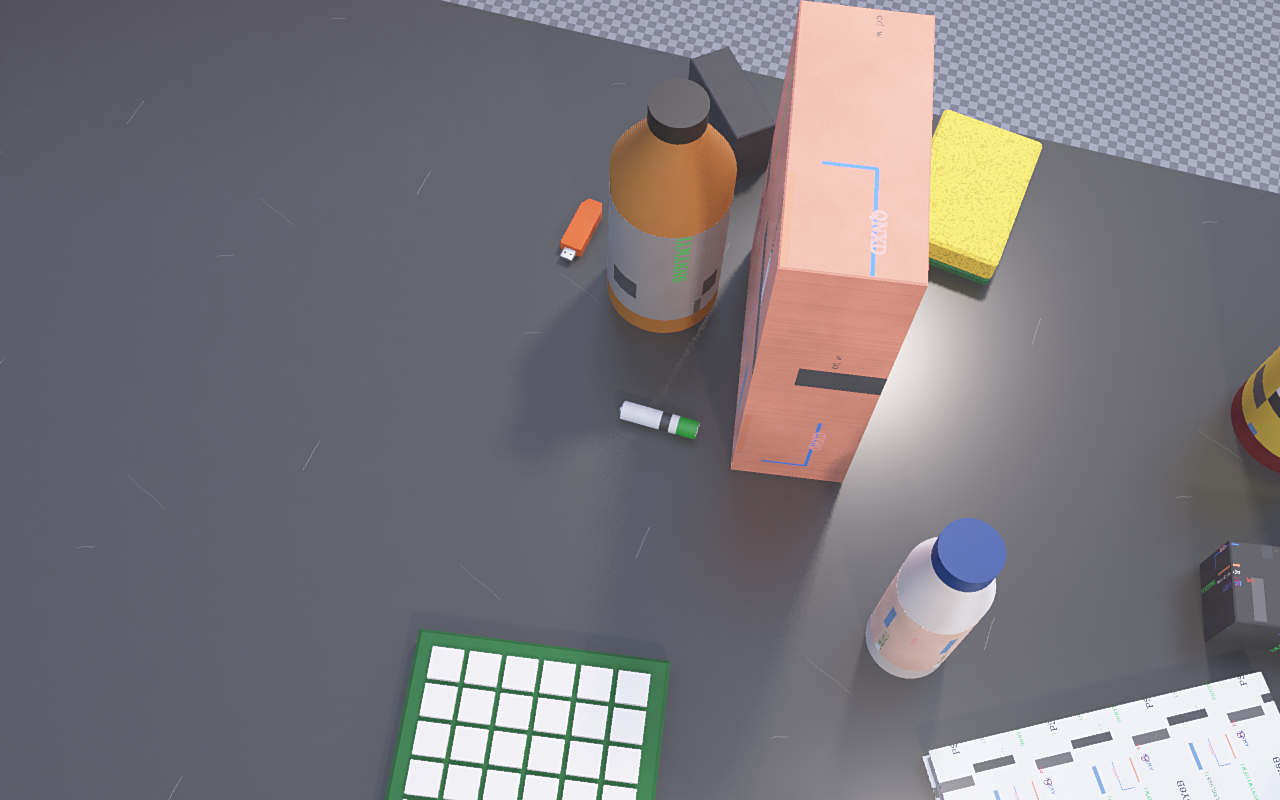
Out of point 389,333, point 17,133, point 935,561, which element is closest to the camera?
point 935,561

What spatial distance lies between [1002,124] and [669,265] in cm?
121.1

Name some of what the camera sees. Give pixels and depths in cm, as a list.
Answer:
- bottle (936, 598): 60.6 cm
- battery (659, 420): 75.0 cm

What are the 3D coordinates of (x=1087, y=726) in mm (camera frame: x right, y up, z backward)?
(225, -164, -677)

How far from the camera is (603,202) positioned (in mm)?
825

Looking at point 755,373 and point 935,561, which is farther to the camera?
point 755,373

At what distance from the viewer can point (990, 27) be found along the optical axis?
1.870 meters

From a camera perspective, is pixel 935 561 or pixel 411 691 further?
pixel 411 691

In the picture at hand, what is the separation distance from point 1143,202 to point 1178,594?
254 millimetres

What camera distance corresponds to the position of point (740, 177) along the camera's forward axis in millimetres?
834

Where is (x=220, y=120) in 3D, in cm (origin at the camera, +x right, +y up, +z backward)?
(-26.2, 17.5, -84.3)

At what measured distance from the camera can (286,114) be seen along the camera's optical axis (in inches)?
33.32

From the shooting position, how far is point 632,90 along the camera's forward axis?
0.863 metres

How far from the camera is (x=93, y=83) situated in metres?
0.852

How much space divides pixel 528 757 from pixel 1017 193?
43.5 cm

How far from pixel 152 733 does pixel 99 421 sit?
0.594 ft

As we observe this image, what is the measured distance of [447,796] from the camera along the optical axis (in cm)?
65.1

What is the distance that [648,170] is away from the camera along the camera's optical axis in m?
0.670
